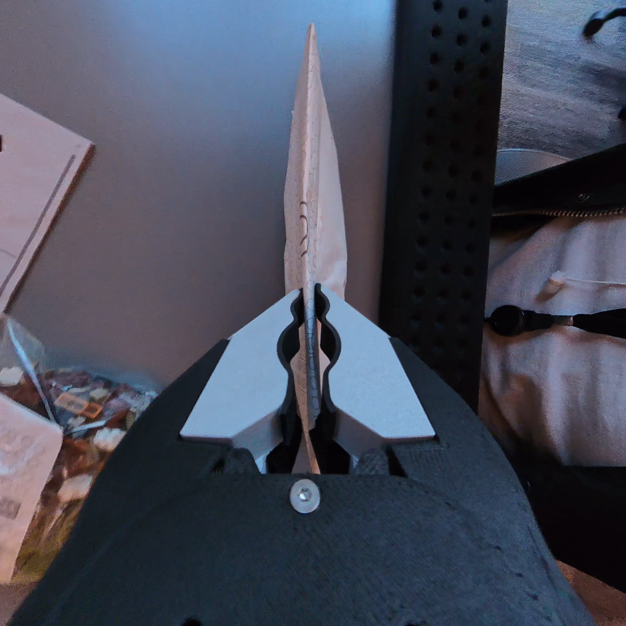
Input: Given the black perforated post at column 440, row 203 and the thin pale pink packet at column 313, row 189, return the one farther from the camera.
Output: The black perforated post lies farther out.
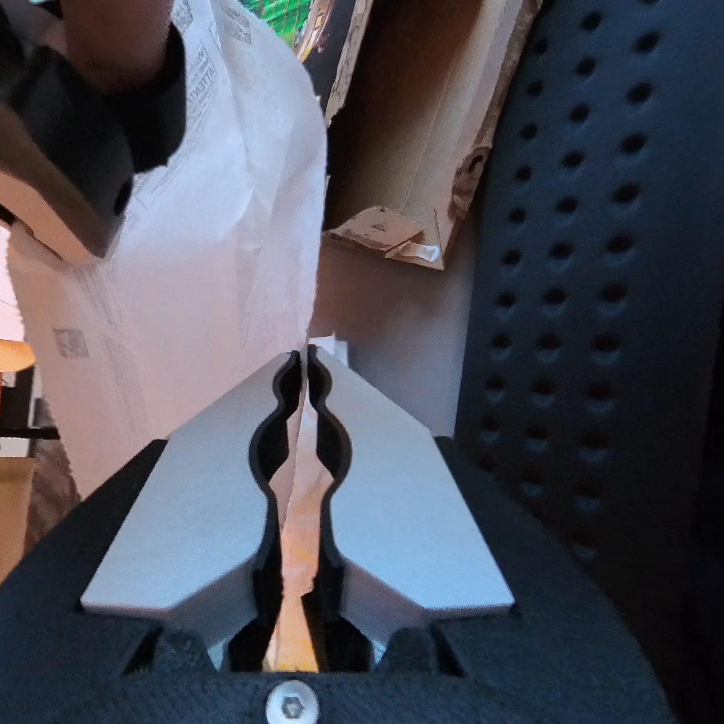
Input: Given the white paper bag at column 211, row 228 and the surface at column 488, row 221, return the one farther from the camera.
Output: The surface at column 488, row 221 lies farther out.
